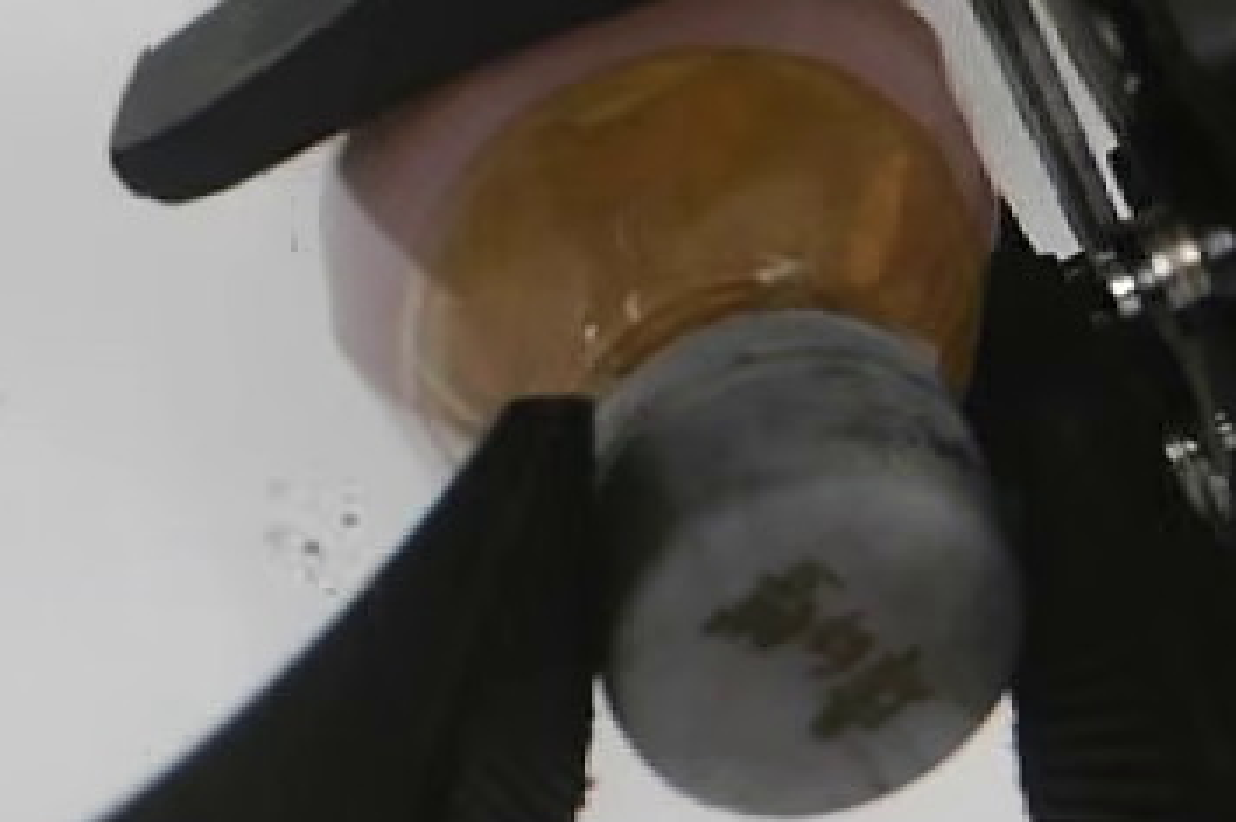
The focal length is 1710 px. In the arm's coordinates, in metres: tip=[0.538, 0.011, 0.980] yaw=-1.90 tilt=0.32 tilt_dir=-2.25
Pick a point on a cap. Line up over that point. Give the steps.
Cap: at (807, 606)
Where the gripper would land: (814, 547)
Error right in the image ≈ -0.005 m
Error up in the image ≈ 0.008 m (measured parallel to the ground, though from here the point appears below the landing spot)
Image right, in the arm's axes = (cos(yaw), sin(yaw)) = (cos(-1.90), sin(-1.90)) = (-0.323, -0.946)
Image up, in the arm's axes = (-sin(yaw), cos(yaw)) = (0.946, -0.323)
Move = error right * image right + error up * image up = -0.005 * (-0.323, -0.946) + 0.008 * (0.946, -0.323) = (0.009, 0.002) m
Target = tip + move = (0.538, 0.011) + (0.009, 0.002) = (0.547, 0.013) m
Length of the move = sqrt(0.009^2 + 0.002^2) = 0.009 m
Lined up before moving (within 0.02 m)? 0.009 < 0.02, so yes
